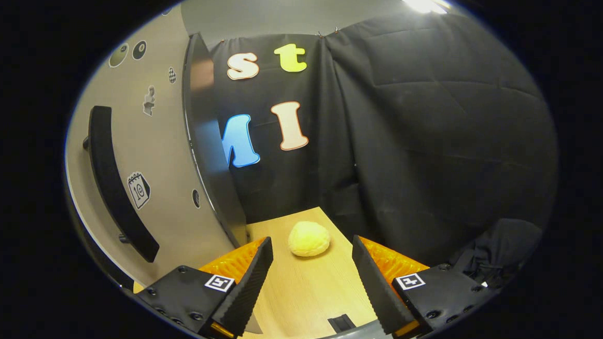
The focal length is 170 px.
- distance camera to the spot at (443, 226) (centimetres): 52.6
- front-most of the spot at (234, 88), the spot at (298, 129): spot at (234, 88)
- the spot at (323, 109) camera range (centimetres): 92.7
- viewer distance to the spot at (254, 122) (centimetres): 82.8
